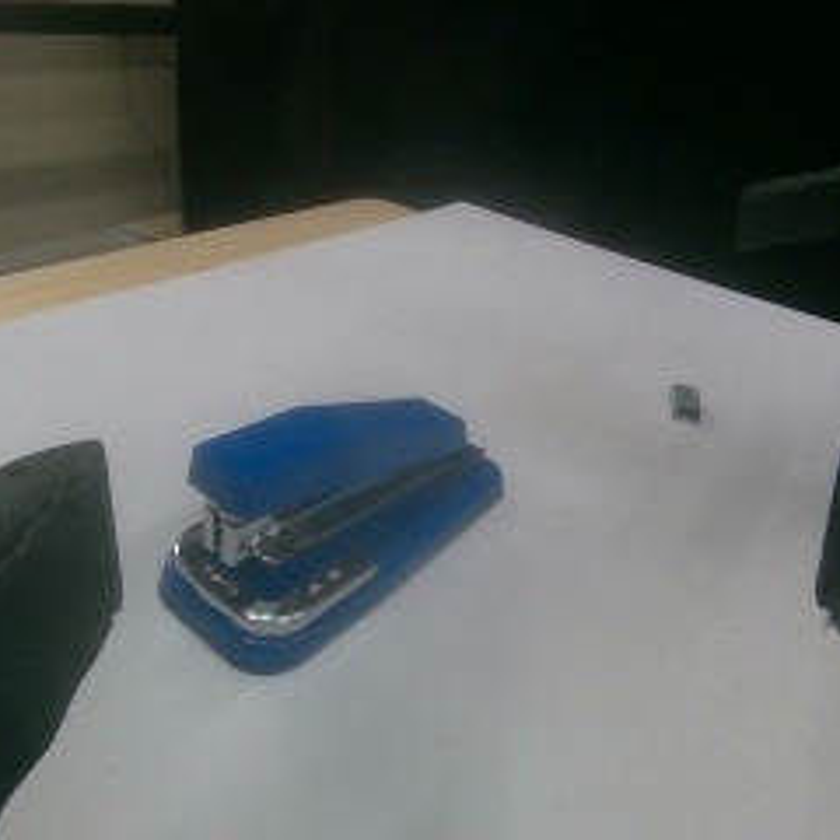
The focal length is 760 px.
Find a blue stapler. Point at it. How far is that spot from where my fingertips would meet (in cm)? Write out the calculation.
Where the fingertips would meet: at (457, 470), depth ~ 11.4 cm
Blue stapler: at (344, 484), depth ~ 23.7 cm
Ahead = object depth - fingertip depth = 23.7 - 11.4 = 12.3 cm
Right of the fingertips ~ -2.5 cm
Down from the fingertips ~ 1.2 cm
Total distance = sqrt(ahead**2 + right**2 + down**2) = sqrt(12.3**2 + (-2.5)**2 + 1.2**2) = 12.6 cm
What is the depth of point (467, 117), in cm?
95.0
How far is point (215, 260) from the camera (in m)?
0.542
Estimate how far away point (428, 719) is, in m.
0.214
